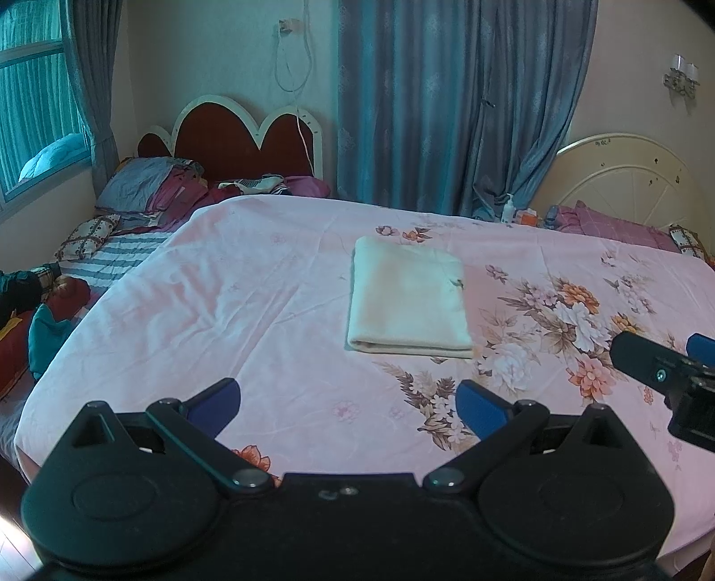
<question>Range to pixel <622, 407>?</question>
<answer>13.7 inches</answer>
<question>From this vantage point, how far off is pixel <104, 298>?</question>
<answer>19.7 inches</answer>
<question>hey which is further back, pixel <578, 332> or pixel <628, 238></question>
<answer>pixel <628, 238></answer>
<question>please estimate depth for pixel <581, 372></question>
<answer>16.2 inches</answer>
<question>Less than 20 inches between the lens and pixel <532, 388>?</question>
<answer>yes</answer>
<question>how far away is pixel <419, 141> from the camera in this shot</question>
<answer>65.0 inches</answer>
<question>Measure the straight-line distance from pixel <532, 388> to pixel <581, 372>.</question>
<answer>4.2 inches</answer>
